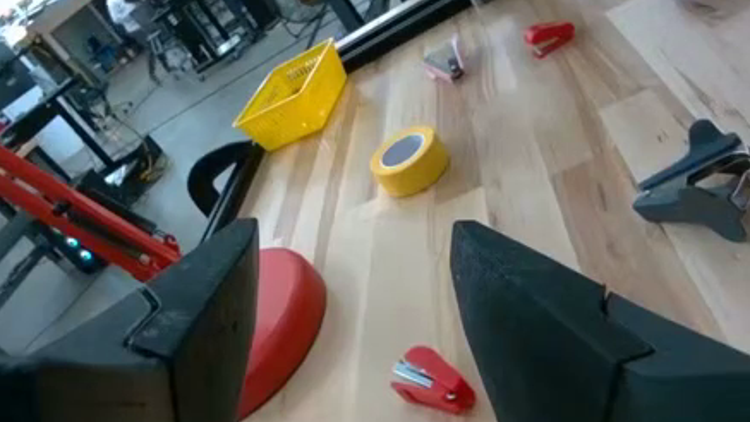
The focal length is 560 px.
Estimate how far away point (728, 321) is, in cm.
22.6
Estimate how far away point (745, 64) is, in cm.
33.2
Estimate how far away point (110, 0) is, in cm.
484.8
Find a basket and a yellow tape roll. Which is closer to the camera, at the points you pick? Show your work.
Basket: at (285, 114), depth ~ 67.0 cm
Yellow tape roll: at (411, 156), depth ~ 44.1 cm
Compare the depths: 44.1 < 67.0
Closer: yellow tape roll
